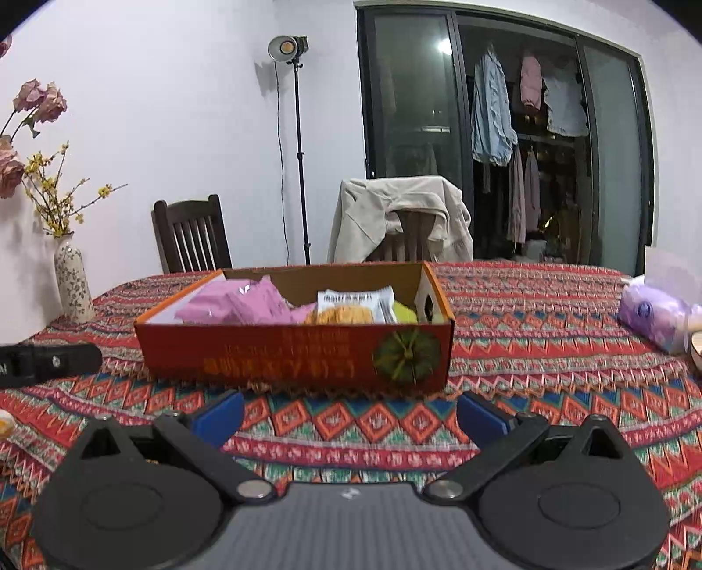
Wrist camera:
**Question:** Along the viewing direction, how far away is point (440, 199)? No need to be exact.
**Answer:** That's 117 centimetres.

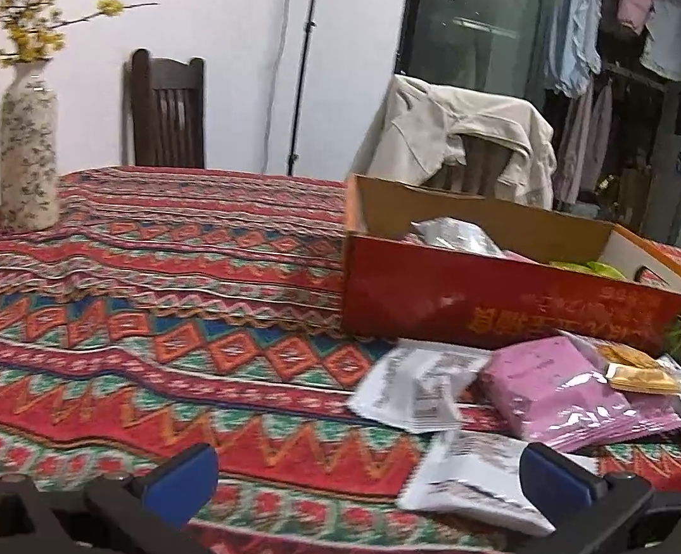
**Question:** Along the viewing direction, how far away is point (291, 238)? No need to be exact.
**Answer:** That's 49 centimetres.

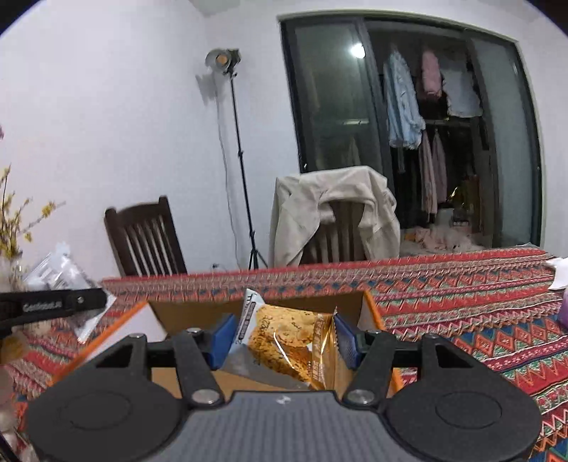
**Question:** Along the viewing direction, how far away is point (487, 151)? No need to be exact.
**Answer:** That's 244 centimetres.

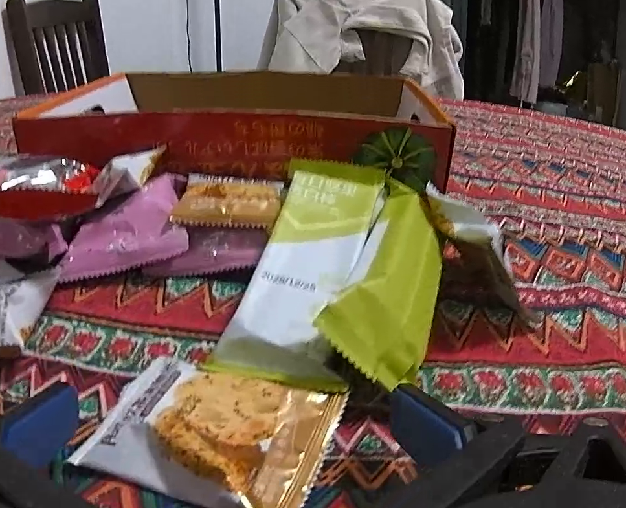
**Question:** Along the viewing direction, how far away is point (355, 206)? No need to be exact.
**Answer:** That's 25 centimetres.

